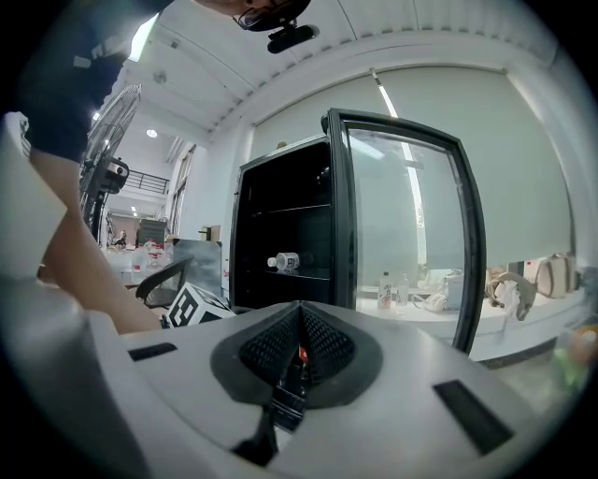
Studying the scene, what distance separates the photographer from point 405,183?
10.79 inches

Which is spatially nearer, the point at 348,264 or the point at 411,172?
the point at 348,264

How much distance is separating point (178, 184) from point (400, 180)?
7657 millimetres

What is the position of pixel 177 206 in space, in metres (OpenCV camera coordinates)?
(-4.798, -1.095, 4.365)

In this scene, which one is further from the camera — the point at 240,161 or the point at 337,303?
the point at 240,161

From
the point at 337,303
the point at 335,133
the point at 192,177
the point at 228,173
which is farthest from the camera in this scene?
the point at 192,177

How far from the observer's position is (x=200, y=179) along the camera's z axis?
2.303 meters

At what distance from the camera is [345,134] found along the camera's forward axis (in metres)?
0.258

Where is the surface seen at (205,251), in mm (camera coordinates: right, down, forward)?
(-1037, 177, 1330)

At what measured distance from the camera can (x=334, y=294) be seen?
0.218 m

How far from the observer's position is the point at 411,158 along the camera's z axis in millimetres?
269

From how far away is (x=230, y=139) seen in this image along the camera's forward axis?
1844 mm

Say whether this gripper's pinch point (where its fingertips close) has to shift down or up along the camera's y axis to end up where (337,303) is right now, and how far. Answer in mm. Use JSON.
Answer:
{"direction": "down", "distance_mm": 60}

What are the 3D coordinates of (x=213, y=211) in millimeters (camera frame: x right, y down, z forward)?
(-1235, -317, 1766)

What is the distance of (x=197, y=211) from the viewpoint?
214.2 cm

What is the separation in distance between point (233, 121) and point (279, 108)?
3.008 ft

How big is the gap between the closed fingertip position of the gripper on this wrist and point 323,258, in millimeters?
528

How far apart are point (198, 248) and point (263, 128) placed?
73.92 inches

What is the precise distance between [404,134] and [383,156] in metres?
0.093

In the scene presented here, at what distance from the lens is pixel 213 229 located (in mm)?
1653

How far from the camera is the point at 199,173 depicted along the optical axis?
2407 mm

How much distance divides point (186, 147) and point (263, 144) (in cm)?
600.7

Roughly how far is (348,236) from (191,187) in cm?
367.9

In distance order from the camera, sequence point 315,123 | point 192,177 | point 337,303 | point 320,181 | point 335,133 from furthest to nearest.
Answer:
1. point 192,177
2. point 315,123
3. point 320,181
4. point 335,133
5. point 337,303

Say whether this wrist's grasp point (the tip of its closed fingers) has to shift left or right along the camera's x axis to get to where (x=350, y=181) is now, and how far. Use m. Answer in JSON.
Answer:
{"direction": "right", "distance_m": 0.096}

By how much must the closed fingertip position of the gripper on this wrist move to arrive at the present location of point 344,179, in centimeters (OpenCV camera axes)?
(8.1, -15.0, 12.7)
